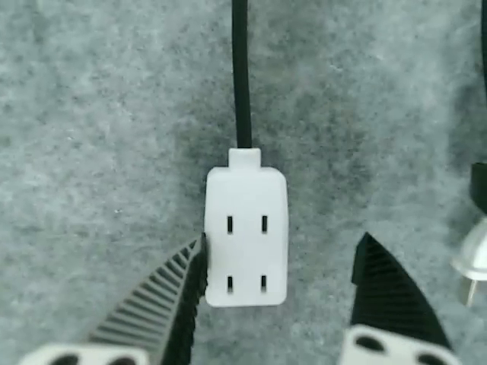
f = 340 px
Operator: how far away is the white rectangular two-socket outlet block from the camera in this shot
Robot: ~0.120 meters.
Operator: Would you mind estimating how wide the white rectangular two-socket outlet block is?
Robot: ~0.030 meters.
Operator: What's the real length of the white rectangular two-socket outlet block, longest dimension?
Robot: ~0.056 meters.
